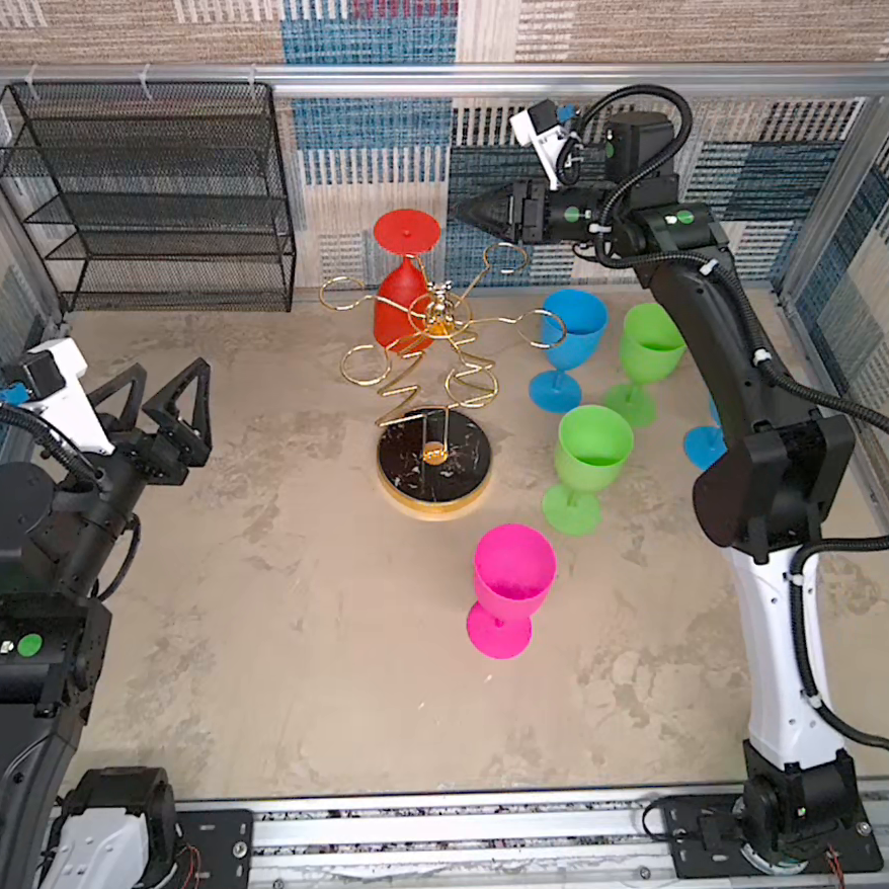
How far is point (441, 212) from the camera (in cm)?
88.8
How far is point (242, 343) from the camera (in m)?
1.17
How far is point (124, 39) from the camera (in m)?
0.93
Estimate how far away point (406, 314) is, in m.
0.80
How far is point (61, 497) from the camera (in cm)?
49.4
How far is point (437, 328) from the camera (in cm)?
80.2
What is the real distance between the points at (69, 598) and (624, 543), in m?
0.67
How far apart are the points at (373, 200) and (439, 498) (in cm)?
45.5
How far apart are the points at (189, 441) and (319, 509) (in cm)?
42.5
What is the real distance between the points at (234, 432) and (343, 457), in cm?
15.8
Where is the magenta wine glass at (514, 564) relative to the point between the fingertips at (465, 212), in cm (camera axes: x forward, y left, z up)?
-6.0, -4.6, -37.7
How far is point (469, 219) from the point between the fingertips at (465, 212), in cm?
3.8
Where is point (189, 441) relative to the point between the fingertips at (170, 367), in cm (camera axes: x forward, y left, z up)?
-6.9, -3.5, -5.9
